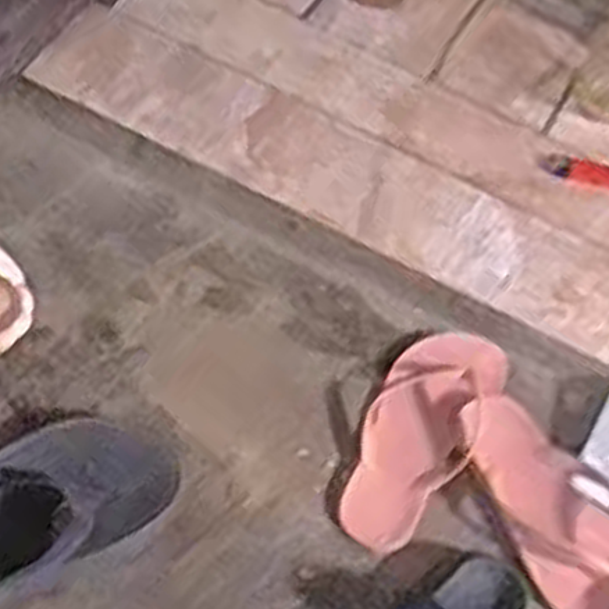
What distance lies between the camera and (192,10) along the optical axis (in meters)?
1.119

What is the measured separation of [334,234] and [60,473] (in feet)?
1.158

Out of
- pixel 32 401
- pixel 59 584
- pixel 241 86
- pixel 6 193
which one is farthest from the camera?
pixel 241 86

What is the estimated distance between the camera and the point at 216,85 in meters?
1.075

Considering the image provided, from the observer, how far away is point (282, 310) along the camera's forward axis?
0.981 metres

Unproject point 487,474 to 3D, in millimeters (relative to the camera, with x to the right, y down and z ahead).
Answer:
(143, 137, 900)

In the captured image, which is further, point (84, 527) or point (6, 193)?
point (6, 193)

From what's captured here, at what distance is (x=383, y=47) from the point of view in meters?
1.166

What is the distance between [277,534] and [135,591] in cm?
12.4

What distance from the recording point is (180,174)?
1025mm

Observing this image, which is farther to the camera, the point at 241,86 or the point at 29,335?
the point at 241,86

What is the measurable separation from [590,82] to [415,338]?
0.358m

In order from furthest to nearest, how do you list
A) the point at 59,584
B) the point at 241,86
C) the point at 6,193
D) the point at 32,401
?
the point at 241,86, the point at 6,193, the point at 32,401, the point at 59,584

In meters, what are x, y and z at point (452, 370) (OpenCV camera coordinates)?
(0.122, 0.057, 0.955)

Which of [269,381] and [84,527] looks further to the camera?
[269,381]

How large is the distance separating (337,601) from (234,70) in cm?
52.7

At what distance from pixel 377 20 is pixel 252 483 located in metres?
0.543

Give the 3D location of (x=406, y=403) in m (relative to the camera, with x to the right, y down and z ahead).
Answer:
(0.082, 0.083, 0.927)

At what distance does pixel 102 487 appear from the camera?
807 mm

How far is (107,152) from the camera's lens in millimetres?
1014

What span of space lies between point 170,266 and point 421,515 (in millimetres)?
310

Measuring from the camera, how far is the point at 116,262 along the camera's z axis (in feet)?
3.264

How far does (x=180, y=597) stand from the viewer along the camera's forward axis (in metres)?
0.805
